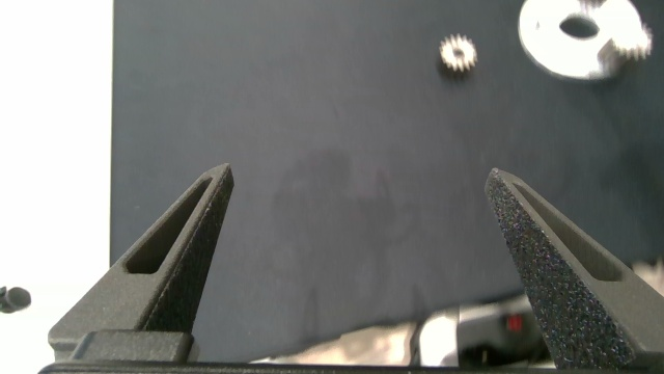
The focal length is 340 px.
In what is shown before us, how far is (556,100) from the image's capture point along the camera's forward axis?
0.40 metres

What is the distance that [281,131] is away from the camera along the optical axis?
1.369 ft

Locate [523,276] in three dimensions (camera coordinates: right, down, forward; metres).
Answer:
(0.059, 0.028, 0.102)

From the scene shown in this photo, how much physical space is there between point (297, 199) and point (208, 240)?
0.28 metres

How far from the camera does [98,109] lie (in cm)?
45.1

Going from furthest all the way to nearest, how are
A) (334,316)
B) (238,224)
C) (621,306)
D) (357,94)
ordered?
(357,94) → (238,224) → (334,316) → (621,306)

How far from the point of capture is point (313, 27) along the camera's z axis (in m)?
0.47

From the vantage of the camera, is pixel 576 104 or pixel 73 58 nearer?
pixel 576 104

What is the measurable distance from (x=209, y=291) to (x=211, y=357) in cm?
6.5

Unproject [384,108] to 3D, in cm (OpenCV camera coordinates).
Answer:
(6.5, -9.6, 41.6)

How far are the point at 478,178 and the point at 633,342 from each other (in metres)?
0.33

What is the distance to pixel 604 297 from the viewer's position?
0.07m

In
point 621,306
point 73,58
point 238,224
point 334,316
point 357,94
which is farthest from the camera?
point 73,58

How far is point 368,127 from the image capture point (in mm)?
409

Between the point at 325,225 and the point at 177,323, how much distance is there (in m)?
0.30

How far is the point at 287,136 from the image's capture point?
41.4 cm

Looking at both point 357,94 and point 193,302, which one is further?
point 357,94

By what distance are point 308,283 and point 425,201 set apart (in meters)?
0.16

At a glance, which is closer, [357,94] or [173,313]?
[173,313]

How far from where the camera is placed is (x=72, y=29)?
505 mm

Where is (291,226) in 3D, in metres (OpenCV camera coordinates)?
(-0.046, 0.045, 0.377)

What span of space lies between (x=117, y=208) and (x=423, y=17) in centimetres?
46.3

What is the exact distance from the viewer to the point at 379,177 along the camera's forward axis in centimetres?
38.8
